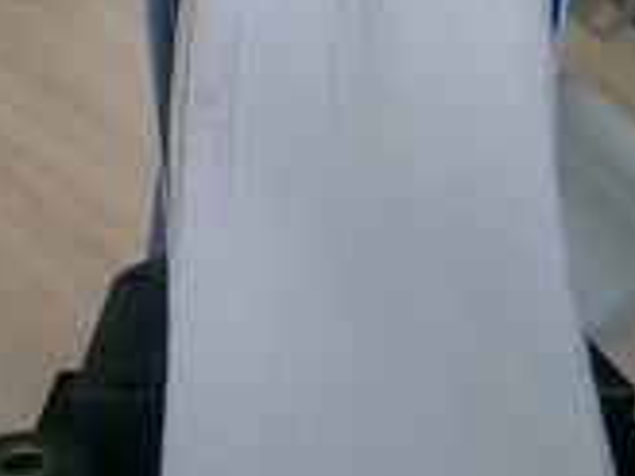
If I'm looking through this camera, how far away is the page block at <373, 276>?

Approx. 75 mm.

How far is pixel <385, 400> located from the page block at <373, 276>?

Approx. 11 mm.

Order pixel <226, 118> and pixel <102, 90> by distance to the camera: which is closest?

Pixel <226, 118>.

So is pixel <458, 346> further from the camera than 100 mm, would you say?

No.

Could you tell me how far apart pixel <102, 90> and pixel <420, 439> really are?

Approx. 313 mm.

How far is it from pixel <129, 129> over to pixel <497, 361>?

Approx. 298 mm.

Report the depth difference of pixel <129, 129> with respect to pixel <497, 361>.

Approx. 277 mm.

